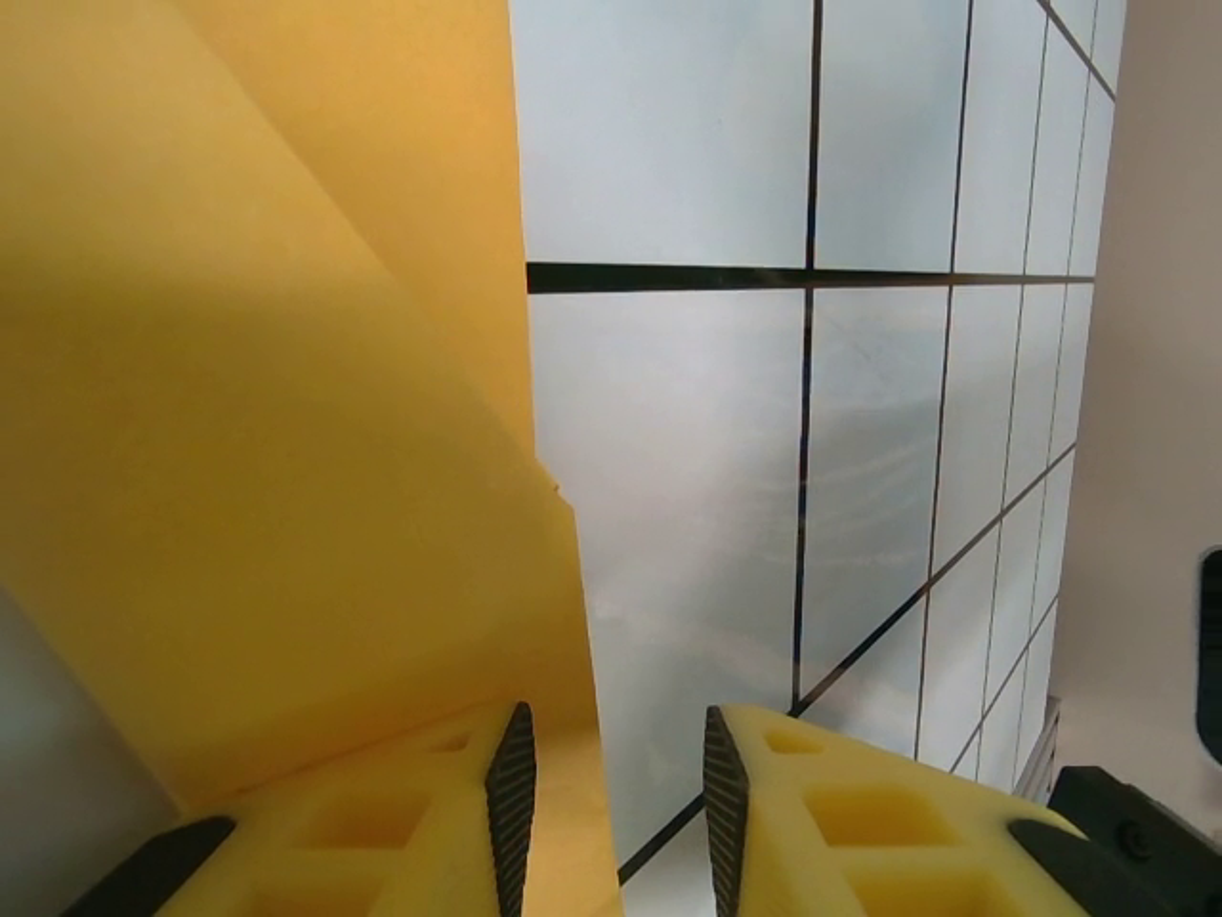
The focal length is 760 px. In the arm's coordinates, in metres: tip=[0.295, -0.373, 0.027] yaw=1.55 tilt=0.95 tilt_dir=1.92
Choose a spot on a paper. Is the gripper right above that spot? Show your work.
Paper: pixel (287, 383)
Where the gripper would land: (561, 715)
Gap right in the image ≈ -0.035 m
Gap up in the image ≈ 0.045 m
Image right, in the arm's axes = (cos(yaw), sin(yaw)) = (cos(1.55), sin(1.55)) = (0.021, 1.000)
Image up, in the arm's axes = (-sin(yaw), cos(yaw)) = (-1.000, 0.021)
Move = gap right * image right + gap up * image up = -0.035 * (0.021, 1.000) + 0.045 * (-1.000, 0.021) = (-0.046, -0.034) m
New position = tip + move = (0.295, -0.373) + (-0.046, -0.034) = (0.249, -0.407) m
Distance to move = sqrt((-0.046)^2 + (-0.034)^2) = 0.057 m
Lined up (within 0.02 m)? 0.057 >= 0.02, so no
